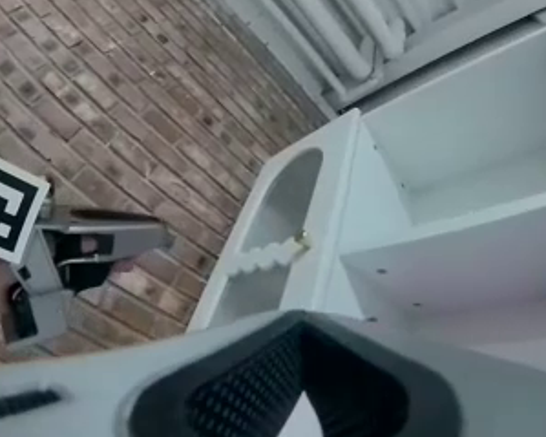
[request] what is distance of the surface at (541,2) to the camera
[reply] 58 cm.
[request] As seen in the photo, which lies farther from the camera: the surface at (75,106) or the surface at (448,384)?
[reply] The surface at (75,106).
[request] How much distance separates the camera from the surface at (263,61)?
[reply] 101 cm.
